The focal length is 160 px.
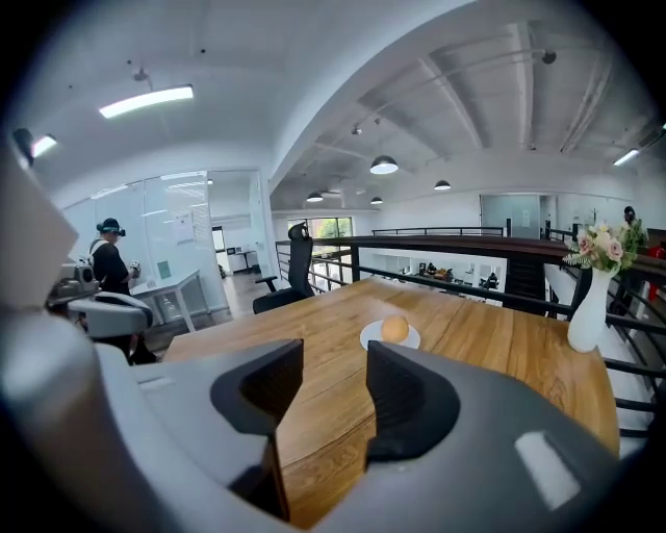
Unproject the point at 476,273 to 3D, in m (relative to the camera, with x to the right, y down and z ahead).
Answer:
(4.893, 0.243, 4.434)

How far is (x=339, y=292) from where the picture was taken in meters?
0.782

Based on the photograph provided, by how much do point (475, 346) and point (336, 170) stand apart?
256.17 inches

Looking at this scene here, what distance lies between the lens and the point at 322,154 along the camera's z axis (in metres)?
4.262

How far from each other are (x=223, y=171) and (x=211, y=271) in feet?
5.792

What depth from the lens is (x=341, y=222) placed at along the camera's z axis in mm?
6785

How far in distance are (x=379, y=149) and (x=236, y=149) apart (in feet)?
12.804

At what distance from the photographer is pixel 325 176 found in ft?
19.361

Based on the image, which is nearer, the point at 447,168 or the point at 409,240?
the point at 409,240

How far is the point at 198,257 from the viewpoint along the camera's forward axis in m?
2.138

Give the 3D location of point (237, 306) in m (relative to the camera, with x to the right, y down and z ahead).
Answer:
(-1.857, 0.761, 2.646)

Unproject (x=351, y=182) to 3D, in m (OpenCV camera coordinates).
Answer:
(0.645, -3.571, 6.235)

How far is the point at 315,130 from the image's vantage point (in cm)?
132.2

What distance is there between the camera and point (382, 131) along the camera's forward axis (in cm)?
318.8

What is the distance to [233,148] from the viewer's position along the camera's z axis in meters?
2.173

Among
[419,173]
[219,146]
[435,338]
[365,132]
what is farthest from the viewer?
[419,173]

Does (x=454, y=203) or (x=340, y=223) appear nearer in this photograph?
(x=454, y=203)

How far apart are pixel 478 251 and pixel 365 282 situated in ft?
1.858

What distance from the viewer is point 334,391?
274mm

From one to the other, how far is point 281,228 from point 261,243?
2.918 metres

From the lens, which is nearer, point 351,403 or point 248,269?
point 351,403

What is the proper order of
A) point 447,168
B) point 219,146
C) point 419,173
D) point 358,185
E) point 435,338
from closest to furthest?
point 435,338 < point 219,146 < point 447,168 < point 419,173 < point 358,185

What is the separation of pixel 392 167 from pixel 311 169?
12.261ft
